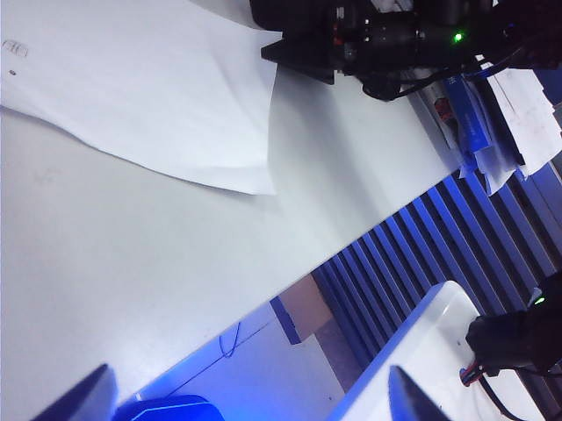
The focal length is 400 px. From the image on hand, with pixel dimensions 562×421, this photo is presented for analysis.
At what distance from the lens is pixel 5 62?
0.881 ft

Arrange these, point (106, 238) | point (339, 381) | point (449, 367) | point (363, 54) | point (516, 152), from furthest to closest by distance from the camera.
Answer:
point (339, 381)
point (516, 152)
point (449, 367)
point (363, 54)
point (106, 238)

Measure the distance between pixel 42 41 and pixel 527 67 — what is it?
0.391 m

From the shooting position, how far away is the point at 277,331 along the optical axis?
1.246 m

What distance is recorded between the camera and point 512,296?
965mm

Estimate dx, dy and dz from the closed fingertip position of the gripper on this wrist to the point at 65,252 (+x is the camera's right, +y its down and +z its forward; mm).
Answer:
(-129, -13, 154)

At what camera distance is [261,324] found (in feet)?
4.018

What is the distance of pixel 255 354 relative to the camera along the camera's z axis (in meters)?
1.174

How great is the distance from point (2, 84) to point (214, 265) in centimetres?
18.8

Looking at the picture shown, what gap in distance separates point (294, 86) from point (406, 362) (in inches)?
12.88

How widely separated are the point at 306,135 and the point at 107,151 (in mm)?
220

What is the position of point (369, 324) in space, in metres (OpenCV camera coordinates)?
(0.257, 0.359, 1.271)

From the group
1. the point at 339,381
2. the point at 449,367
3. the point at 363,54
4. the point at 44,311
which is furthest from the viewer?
the point at 339,381

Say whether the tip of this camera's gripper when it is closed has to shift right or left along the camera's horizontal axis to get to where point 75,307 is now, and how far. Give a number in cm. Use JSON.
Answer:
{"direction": "left", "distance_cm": 11.8}

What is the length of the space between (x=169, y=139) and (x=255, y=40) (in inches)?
7.56

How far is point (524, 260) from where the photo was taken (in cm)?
92.3

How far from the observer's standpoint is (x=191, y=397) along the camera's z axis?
101.8 cm

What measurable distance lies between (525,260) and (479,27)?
0.731m

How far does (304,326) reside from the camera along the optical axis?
4.094 feet

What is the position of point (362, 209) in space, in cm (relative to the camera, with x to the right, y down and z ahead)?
(8.5, -0.3, 45.9)

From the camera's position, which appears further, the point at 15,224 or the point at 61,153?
the point at 61,153

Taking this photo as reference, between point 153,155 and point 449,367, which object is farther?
point 449,367

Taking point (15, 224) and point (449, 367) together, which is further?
point (449, 367)

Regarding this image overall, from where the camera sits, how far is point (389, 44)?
0.378 m

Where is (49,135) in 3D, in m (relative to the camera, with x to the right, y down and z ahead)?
(-0.161, -0.051, 0.270)

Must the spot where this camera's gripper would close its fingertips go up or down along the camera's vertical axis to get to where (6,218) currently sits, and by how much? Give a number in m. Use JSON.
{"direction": "up", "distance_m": 0.034}

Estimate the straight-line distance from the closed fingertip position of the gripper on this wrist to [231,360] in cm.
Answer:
110.4
